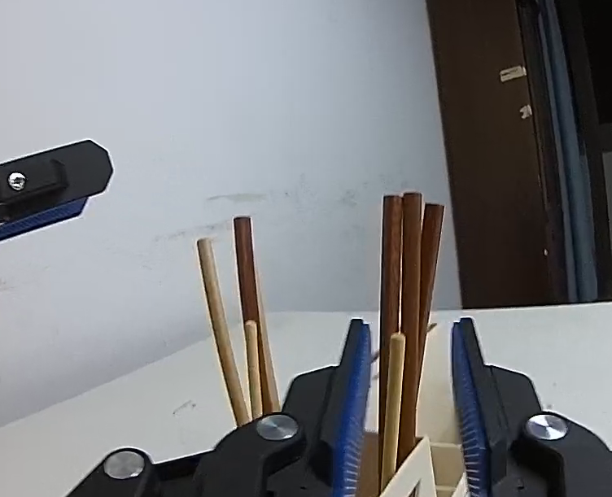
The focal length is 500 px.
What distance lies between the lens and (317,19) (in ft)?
4.717

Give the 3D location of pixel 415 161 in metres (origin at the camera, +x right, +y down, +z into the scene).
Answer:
(0.438, -0.352, 1.960)

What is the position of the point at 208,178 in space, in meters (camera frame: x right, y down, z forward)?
(-0.219, -0.151, 1.094)

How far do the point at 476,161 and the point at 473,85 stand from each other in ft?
1.150

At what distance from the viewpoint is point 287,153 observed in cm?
132.3

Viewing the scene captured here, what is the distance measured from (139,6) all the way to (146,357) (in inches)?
27.80

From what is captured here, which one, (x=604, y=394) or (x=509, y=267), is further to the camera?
(x=509, y=267)

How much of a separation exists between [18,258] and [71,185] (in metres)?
0.723

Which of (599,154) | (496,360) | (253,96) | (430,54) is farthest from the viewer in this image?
(599,154)

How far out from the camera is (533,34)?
2.197m

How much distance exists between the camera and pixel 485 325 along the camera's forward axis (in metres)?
0.783

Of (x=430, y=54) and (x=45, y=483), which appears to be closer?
(x=45, y=483)

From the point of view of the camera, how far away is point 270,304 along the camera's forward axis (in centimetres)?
124.4

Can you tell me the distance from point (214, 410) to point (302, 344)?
269mm

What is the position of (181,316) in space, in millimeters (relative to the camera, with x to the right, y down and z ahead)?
(-263, 142, 1013)

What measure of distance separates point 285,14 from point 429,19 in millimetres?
1146

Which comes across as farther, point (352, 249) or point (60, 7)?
point (352, 249)

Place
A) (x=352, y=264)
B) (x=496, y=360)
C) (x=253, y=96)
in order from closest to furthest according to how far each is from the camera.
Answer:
1. (x=496, y=360)
2. (x=253, y=96)
3. (x=352, y=264)

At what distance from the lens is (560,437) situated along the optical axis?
0.065 meters

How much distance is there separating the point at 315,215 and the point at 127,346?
0.691 metres

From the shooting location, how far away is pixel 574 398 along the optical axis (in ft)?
1.538

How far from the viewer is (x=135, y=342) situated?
91.9 centimetres

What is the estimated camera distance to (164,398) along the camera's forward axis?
687 mm
